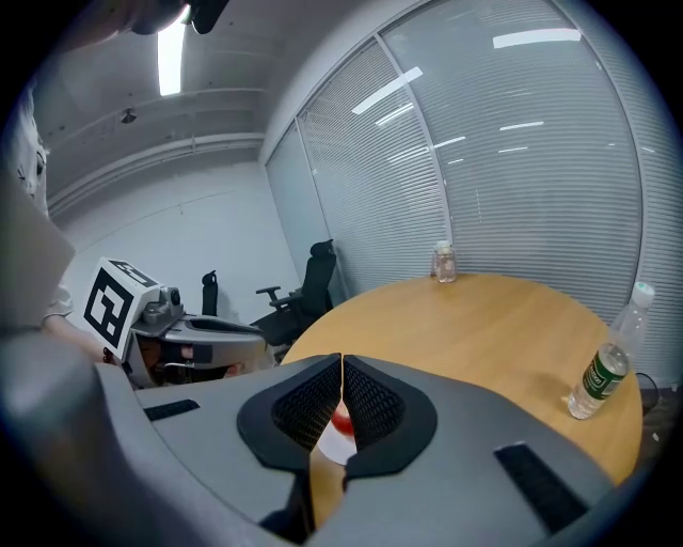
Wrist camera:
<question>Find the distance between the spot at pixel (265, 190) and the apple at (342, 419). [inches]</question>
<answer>approximately 103.9 inches</answer>
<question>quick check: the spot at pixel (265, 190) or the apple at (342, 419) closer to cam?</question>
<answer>the apple at (342, 419)</answer>
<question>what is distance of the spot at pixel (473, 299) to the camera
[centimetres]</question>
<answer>approximately 46.0 centimetres</answer>
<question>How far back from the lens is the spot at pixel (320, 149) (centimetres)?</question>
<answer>approximately 119.2 centimetres</answer>
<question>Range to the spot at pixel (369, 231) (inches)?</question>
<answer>approximately 46.0 inches</answer>
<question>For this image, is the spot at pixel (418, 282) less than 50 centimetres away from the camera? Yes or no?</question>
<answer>no</answer>
